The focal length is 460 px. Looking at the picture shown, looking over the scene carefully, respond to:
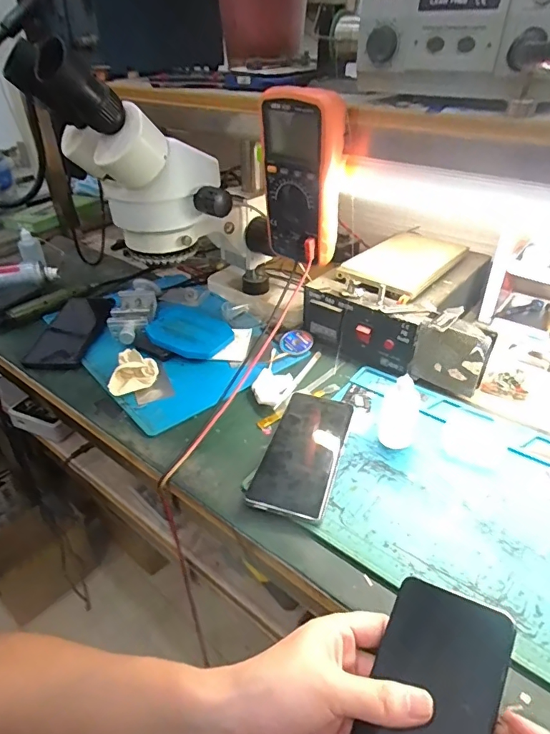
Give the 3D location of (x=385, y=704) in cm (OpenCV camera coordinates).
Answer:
(6.3, 19.5, 26.3)

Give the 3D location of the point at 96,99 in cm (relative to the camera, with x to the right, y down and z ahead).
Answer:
(-15.6, -23.5, 40.5)

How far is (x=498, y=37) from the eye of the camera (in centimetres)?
37.5

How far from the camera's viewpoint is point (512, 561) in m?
0.38

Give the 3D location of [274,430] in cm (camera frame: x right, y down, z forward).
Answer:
(-0.1, 7.0, 50.4)

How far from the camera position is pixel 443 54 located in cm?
40.3

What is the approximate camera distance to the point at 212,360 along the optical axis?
0.61 metres

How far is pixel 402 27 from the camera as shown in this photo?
412 millimetres

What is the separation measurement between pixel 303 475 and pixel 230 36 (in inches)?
24.83

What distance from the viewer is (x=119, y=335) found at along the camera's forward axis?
640 millimetres

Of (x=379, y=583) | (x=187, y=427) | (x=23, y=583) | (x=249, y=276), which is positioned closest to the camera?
(x=379, y=583)

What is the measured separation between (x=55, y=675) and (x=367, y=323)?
0.46 m

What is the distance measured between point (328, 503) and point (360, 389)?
0.587ft

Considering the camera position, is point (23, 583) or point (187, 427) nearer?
point (187, 427)

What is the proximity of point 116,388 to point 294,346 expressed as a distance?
0.777ft

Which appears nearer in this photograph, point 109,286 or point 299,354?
point 299,354

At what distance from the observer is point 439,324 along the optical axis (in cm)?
51.5

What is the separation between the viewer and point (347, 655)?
11.79 inches

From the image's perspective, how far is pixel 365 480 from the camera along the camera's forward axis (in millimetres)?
449

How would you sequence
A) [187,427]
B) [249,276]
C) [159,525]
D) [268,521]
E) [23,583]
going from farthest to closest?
[23,583] > [249,276] > [159,525] > [187,427] > [268,521]

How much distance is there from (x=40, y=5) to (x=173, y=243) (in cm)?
43.5

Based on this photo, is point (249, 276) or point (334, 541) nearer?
point (334, 541)

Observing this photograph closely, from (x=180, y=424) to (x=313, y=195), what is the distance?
0.29 meters
